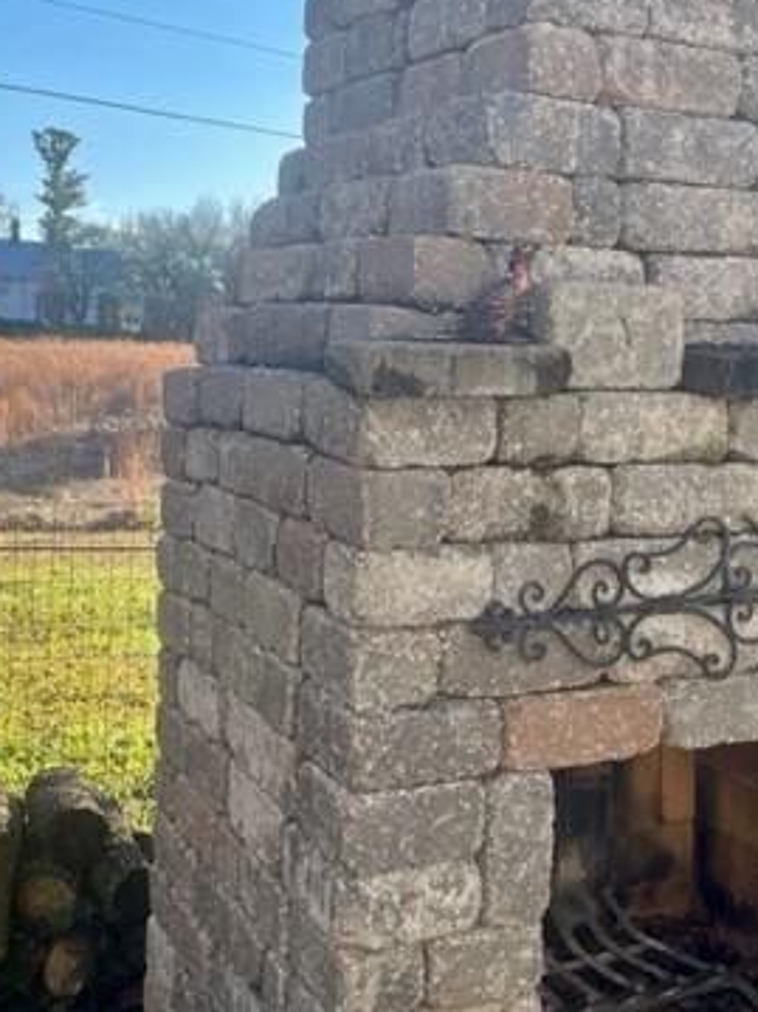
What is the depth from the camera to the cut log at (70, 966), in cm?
552.3
